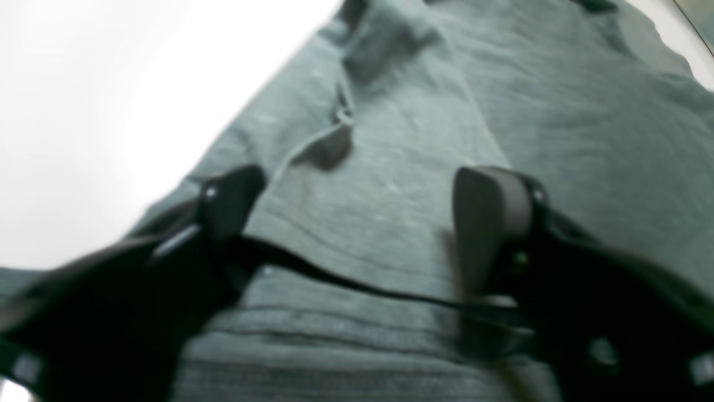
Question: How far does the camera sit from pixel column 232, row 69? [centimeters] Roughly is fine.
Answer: 15 cm.

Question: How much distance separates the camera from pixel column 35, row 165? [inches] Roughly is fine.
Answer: 4 in.

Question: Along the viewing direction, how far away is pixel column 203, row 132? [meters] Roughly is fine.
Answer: 0.13 m.

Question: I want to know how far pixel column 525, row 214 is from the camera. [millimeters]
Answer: 70 mm.

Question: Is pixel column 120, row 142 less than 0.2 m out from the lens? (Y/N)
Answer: Y.

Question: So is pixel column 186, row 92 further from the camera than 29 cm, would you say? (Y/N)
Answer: N.

